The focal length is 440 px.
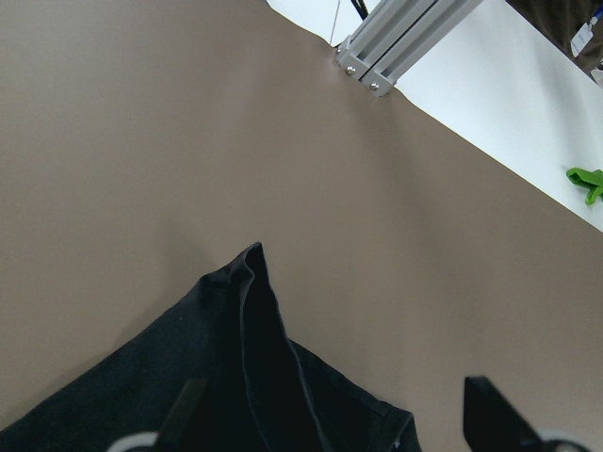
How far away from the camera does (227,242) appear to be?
32.5cm

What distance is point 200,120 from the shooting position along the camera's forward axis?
362mm

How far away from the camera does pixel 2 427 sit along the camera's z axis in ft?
0.669

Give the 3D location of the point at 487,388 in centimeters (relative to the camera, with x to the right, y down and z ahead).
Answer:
(5.5, 4.7, 13.0)

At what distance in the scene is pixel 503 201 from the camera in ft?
1.847

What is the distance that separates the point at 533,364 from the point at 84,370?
41.9 cm

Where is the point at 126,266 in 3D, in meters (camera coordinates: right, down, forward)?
(-0.110, 0.024, 0.275)

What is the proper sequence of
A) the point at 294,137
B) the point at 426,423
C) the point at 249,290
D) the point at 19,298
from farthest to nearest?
1. the point at 294,137
2. the point at 426,423
3. the point at 249,290
4. the point at 19,298

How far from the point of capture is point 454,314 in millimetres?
424

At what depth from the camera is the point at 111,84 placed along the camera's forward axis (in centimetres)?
33.1

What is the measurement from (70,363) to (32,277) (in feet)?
0.176

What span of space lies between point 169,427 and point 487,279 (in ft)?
1.426

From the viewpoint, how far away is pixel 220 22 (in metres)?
0.417

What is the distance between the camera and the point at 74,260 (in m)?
0.260

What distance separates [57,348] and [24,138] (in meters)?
0.139

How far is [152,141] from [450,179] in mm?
352

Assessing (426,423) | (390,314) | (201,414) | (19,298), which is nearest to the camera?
(201,414)

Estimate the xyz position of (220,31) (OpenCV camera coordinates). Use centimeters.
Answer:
(-7.6, -18.6, 41.3)

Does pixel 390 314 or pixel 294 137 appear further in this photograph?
pixel 294 137

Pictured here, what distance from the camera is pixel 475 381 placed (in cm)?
13.4

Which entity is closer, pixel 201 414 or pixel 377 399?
pixel 201 414

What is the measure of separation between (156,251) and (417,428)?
0.230 meters
